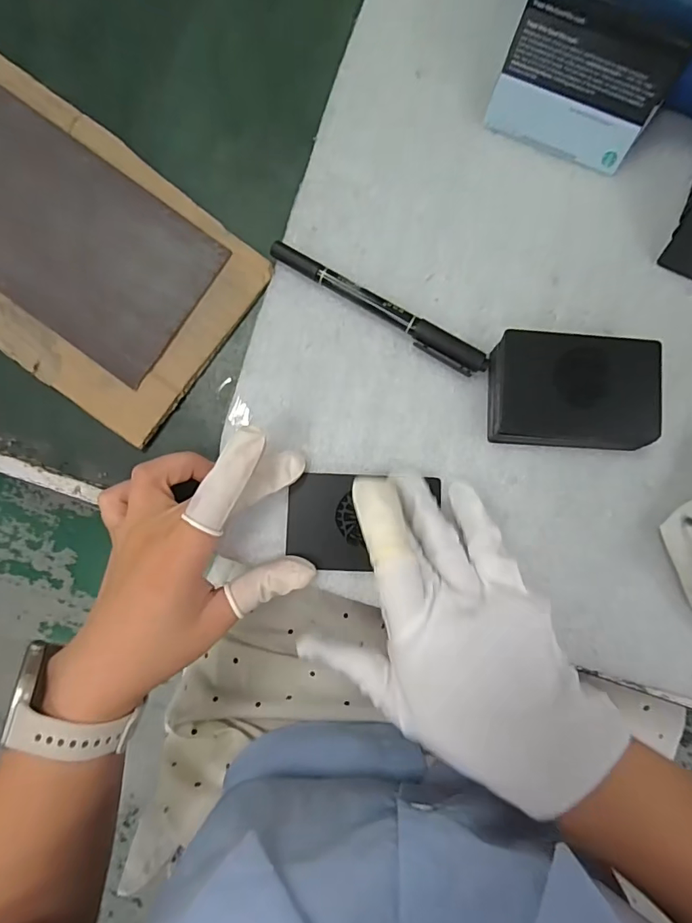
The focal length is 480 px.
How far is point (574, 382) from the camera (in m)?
0.256
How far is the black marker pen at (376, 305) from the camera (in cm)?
27.3
